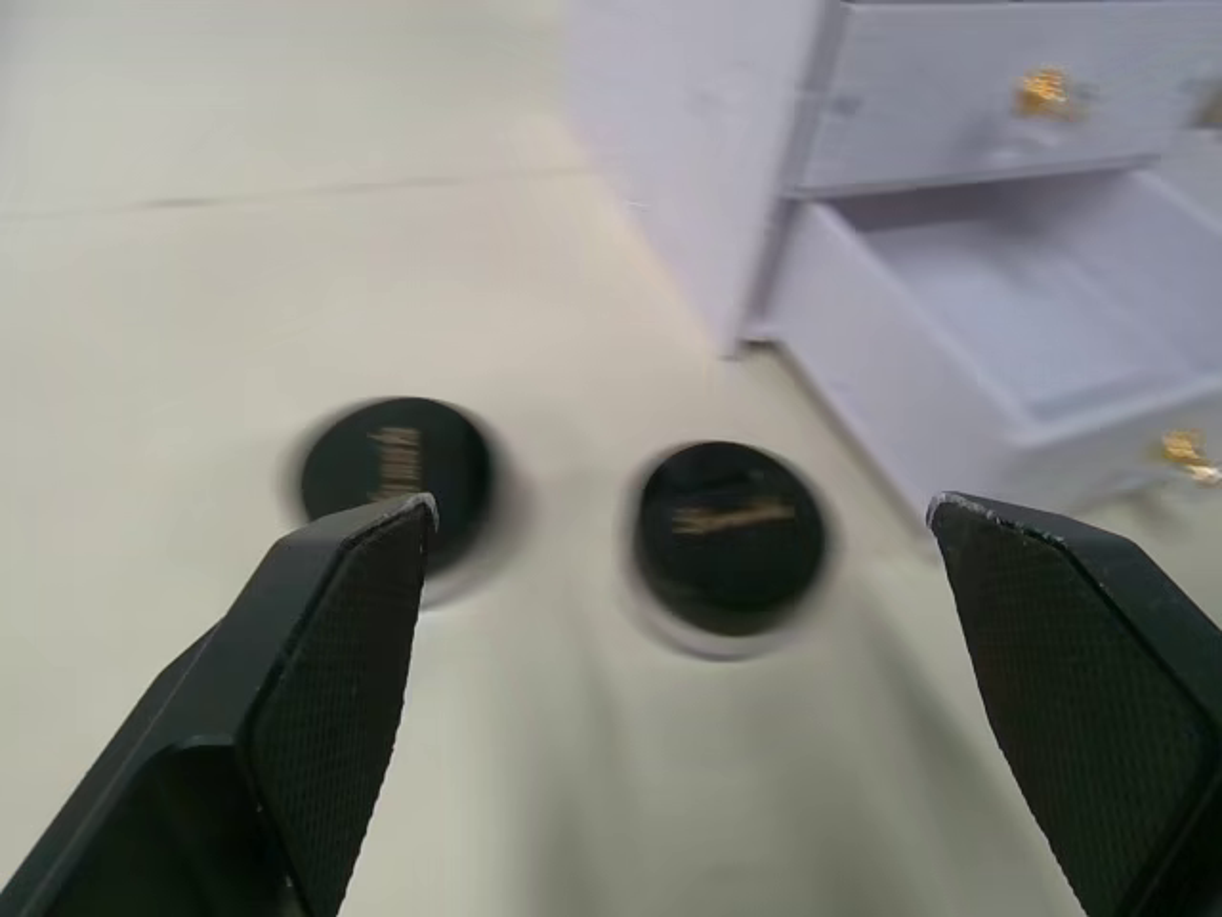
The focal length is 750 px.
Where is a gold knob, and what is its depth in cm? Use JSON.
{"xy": [1041, 96], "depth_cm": 22.1}
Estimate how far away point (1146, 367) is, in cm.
27.8
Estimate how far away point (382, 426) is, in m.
0.203
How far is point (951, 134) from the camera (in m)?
0.223
